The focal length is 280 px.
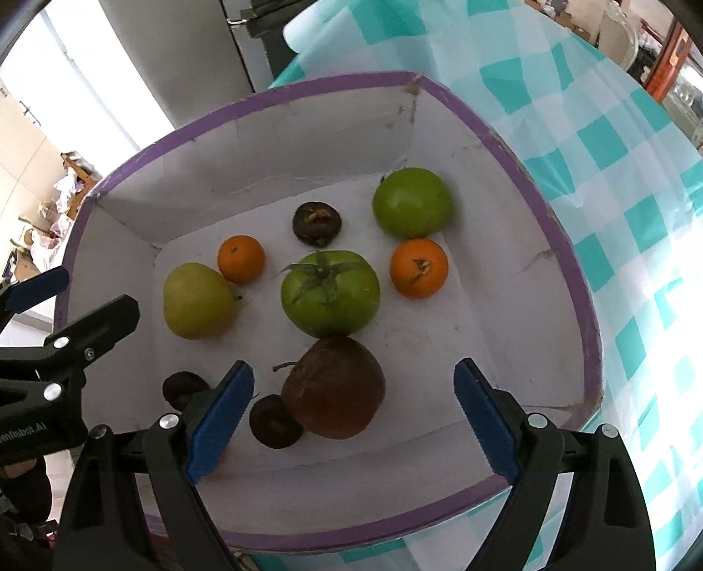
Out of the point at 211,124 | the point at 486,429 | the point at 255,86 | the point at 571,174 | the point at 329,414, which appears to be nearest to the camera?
the point at 486,429

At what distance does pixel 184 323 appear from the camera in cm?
17.8

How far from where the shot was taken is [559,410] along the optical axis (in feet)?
0.36

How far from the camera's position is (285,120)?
18.5cm

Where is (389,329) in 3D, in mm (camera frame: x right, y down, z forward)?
(29, 34, 214)

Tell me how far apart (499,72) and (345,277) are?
24.9 cm

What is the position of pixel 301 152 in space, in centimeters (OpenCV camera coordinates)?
(-4.3, -11.4, 21.8)

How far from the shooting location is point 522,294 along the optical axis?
0.15 metres

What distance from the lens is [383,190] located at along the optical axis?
206mm

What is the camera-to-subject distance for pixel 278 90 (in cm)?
16.1

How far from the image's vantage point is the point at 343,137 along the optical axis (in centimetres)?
21.2

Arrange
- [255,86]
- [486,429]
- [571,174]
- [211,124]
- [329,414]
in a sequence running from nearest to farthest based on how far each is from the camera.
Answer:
[486,429] → [329,414] → [211,124] → [571,174] → [255,86]

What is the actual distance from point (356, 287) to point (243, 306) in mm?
113

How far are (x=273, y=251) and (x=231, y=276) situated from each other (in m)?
0.05

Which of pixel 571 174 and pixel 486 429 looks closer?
pixel 486 429

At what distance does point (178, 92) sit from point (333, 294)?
2.669 ft

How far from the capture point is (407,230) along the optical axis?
8.02 inches

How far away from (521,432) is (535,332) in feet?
0.34

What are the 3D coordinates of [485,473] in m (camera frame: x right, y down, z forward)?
(0.057, 0.080, 0.089)

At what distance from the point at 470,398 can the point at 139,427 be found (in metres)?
0.25

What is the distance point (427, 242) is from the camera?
196 mm

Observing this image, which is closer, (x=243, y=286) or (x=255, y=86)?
(x=243, y=286)

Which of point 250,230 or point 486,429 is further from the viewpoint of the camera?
point 250,230
